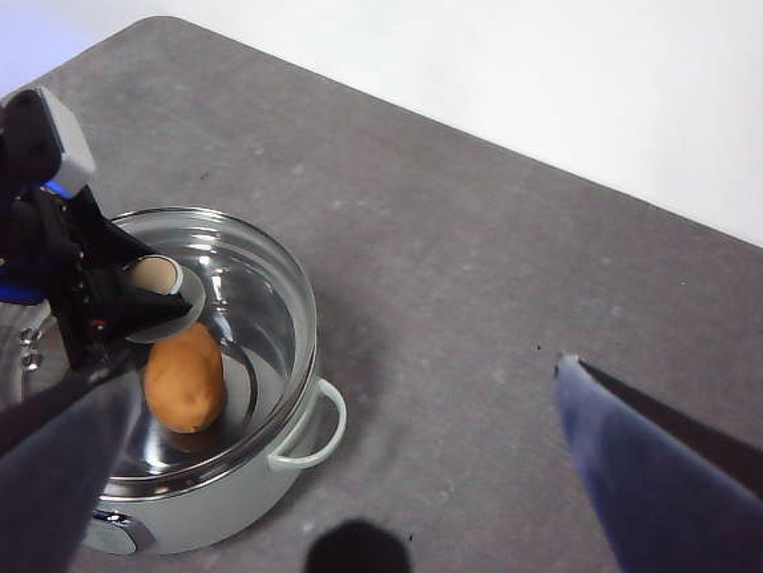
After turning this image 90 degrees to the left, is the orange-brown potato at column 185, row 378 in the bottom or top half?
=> Bottom.
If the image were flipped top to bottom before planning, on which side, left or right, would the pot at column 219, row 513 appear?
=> Left.
